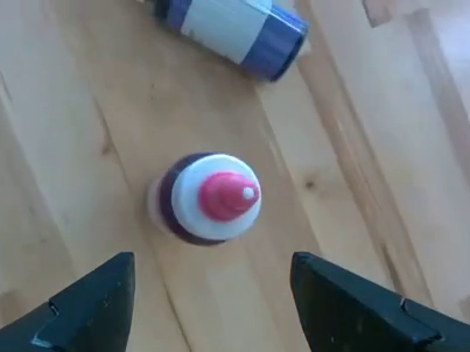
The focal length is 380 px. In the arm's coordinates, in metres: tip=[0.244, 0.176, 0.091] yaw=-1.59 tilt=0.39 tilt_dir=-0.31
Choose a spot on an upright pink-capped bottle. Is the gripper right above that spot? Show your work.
Upright pink-capped bottle: at (207, 199)
Spot straight below the gripper: (183, 245)
Gap right in the picture ≈ -0.004 m
Gap up in the picture ≈ 0.021 m
Picture right, in the arm's axes = (cos(yaw), sin(yaw)) = (cos(-1.59), sin(-1.59)) = (-0.019, -1.000)
Picture up, in the arm's axes = (-sin(yaw), cos(yaw)) = (1.000, -0.019)
Move = gap right × picture right + gap up × picture up = -0.004 × (-0.019, -1.000) + 0.021 × (1.000, -0.019) = (0.021, 0.004) m
Goal = tip + move = (0.244, 0.176) + (0.021, 0.004) = (0.265, 0.180) m
Distance to move = √(0.021² + 0.004²) = 0.021 m
Lined up (within 0.02 m)? 0.021 ≥ 0.02, so no
